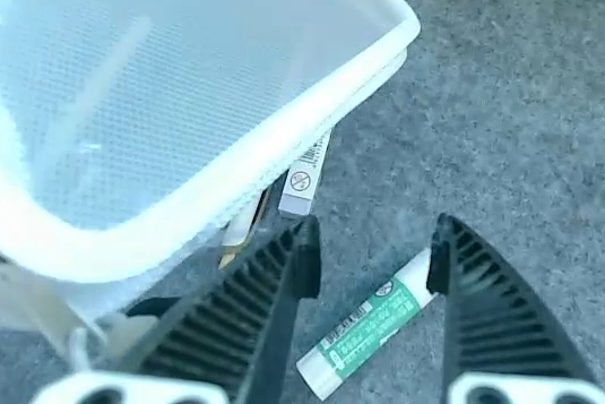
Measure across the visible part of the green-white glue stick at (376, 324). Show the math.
Physical span ≈ 1.9 cm
Opposite edges: (358, 305), (388, 338)
Apparent span = sqrt((388 - 358)^2 + (338 - 305)^2) = 45 px
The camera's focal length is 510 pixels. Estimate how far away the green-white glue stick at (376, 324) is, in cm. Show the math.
Distance from the camera = focal length * physical span / apparent span = 510 * 1.9 / 45 = 21.5 cm
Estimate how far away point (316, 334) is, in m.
0.247
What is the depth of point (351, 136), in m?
0.280
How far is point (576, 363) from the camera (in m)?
0.082
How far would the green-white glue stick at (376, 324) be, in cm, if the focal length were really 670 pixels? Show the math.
Distance from the camera = focal length * physical span / apparent span = 670 * 1.9 / 45 = 28.3 cm
